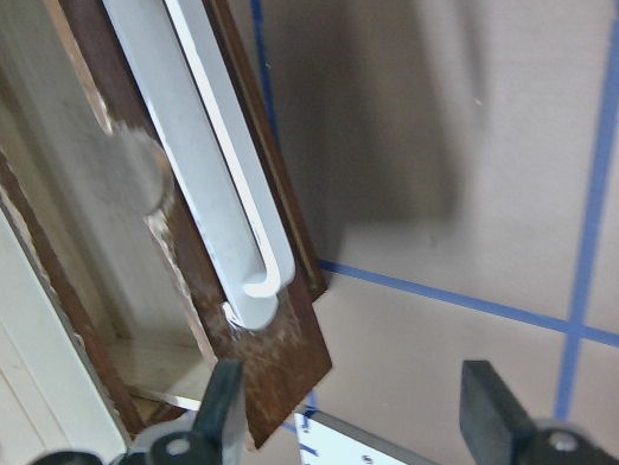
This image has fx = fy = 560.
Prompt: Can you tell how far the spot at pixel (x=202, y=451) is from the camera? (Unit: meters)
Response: I'd estimate 0.101 meters.

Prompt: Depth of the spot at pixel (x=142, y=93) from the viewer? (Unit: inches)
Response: 9.5 inches from the camera.

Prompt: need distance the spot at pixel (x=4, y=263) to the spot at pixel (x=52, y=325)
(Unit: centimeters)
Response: My estimate is 4.4 centimeters.

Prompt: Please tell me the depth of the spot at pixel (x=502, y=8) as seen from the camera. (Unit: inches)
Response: I'd say 11.8 inches.

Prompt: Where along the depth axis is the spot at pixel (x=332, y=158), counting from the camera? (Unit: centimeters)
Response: The depth is 41.7 centimeters.

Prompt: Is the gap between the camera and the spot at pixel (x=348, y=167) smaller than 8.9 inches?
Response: no

